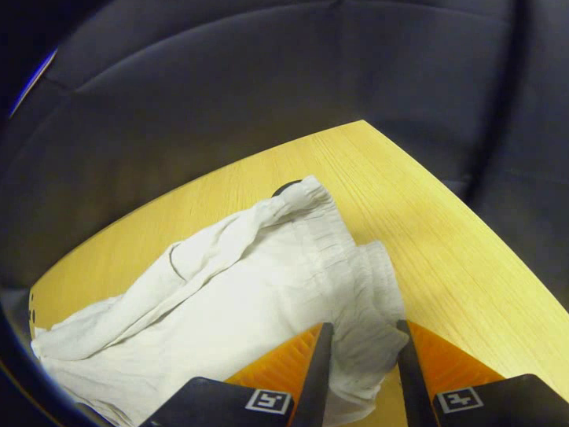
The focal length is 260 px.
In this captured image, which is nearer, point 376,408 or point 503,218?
point 376,408

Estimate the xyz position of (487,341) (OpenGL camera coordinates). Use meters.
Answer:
(0.116, -0.091, -0.096)

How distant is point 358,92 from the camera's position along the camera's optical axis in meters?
0.295

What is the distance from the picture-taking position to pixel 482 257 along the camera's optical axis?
14.0 centimetres

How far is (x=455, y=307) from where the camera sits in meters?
0.123

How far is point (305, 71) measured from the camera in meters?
0.256

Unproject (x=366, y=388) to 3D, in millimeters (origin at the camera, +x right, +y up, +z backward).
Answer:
(35, -107, -99)

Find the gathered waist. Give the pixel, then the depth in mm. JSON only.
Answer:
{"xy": [372, 325], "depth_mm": 127}

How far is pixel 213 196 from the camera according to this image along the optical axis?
306 millimetres

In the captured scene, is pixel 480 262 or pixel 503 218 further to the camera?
pixel 503 218

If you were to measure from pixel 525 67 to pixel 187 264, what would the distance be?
552 mm

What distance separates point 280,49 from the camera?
22.4cm

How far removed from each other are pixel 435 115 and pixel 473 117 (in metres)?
0.077

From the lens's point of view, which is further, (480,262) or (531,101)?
(531,101)

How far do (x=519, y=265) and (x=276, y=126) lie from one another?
31.8 centimetres

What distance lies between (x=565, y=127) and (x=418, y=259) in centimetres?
37.7

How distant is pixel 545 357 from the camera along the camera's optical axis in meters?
0.064

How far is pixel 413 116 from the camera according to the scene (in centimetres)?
32.8
